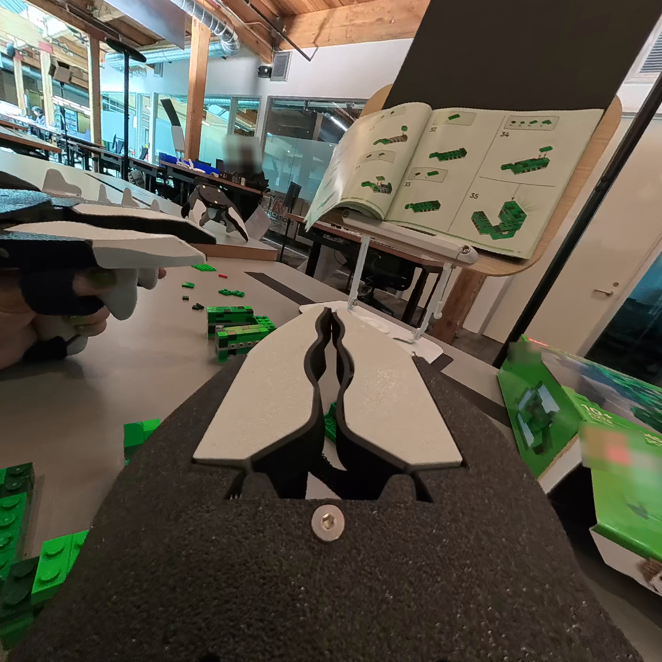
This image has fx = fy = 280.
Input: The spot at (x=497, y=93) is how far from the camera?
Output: The camera sees the spot at (x=497, y=93) at a depth of 14.2 inches.
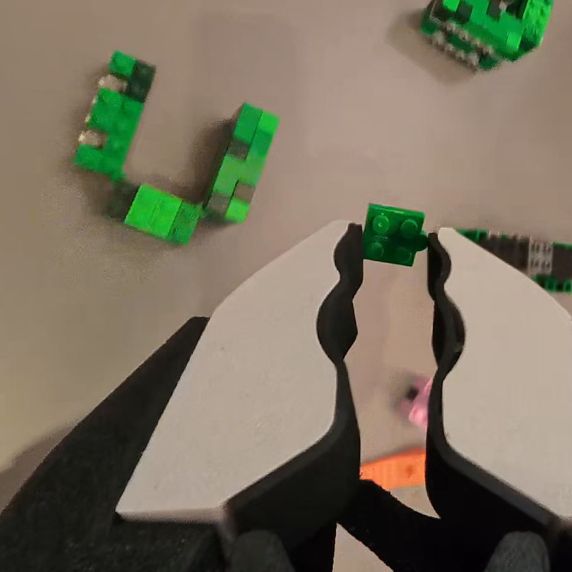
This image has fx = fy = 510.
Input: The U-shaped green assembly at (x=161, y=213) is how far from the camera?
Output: The camera sees the U-shaped green assembly at (x=161, y=213) at a depth of 8.5 inches.
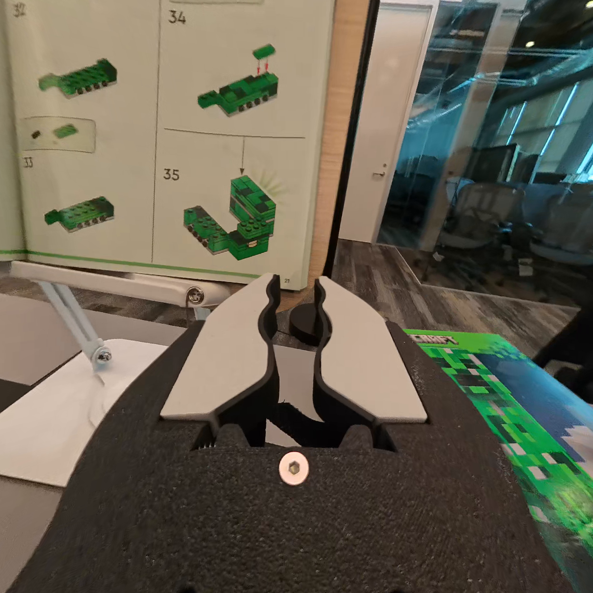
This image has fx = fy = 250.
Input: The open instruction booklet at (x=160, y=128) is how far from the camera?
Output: The camera sees the open instruction booklet at (x=160, y=128) at a depth of 5.8 inches.
